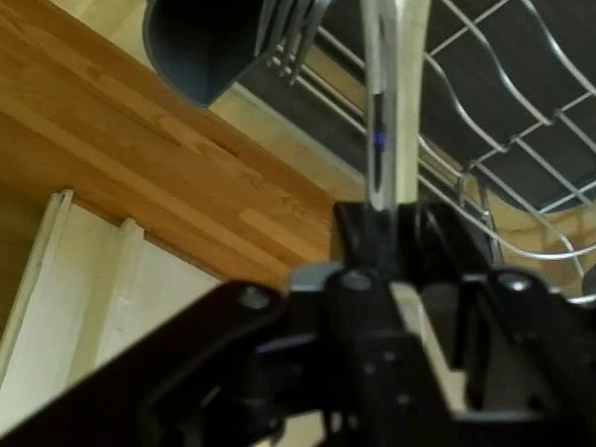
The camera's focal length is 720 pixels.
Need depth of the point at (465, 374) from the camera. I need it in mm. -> The distance between the lens and the point at (465, 374) is 138 mm.
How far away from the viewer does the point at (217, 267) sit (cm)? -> The point at (217, 267) appears at a camera distance of 217.5 cm.
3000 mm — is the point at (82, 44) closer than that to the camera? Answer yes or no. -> yes
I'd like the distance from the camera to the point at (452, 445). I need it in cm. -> The point at (452, 445) sits 8.3 cm from the camera.
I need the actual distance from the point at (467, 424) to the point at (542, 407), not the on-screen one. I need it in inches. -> The actual distance between the point at (467, 424) and the point at (542, 407) is close to 0.4 in.
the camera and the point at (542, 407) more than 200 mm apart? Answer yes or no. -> no
